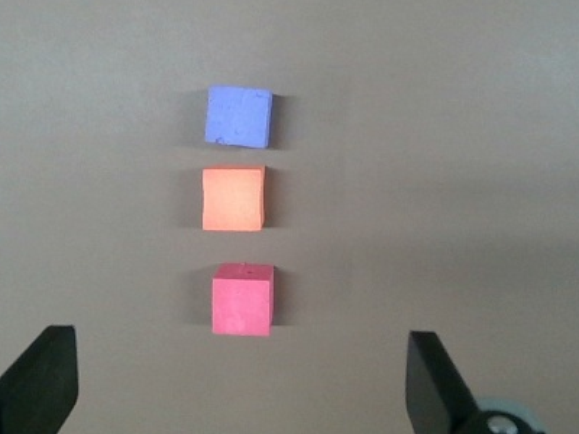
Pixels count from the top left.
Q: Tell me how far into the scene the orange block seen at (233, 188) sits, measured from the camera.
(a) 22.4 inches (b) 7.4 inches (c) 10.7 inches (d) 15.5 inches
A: (a) 22.4 inches
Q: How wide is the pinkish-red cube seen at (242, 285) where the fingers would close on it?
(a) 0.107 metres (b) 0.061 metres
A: (b) 0.061 metres
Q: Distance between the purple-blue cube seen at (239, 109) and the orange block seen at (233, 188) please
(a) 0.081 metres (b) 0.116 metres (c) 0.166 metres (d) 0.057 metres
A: (a) 0.081 metres
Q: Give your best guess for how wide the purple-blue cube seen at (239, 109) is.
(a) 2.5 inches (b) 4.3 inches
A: (a) 2.5 inches
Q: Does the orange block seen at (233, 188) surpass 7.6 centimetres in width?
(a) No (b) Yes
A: (a) No
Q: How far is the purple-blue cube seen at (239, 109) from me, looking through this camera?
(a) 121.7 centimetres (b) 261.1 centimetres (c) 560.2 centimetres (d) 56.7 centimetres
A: (d) 56.7 centimetres
